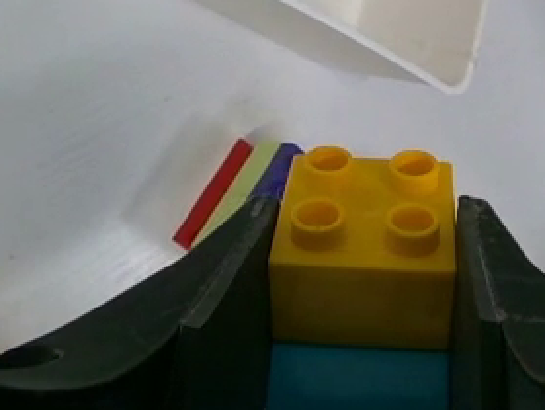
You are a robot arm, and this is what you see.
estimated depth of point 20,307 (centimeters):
35.3
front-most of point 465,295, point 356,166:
point 465,295
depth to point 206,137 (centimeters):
39.6
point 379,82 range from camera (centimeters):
46.1
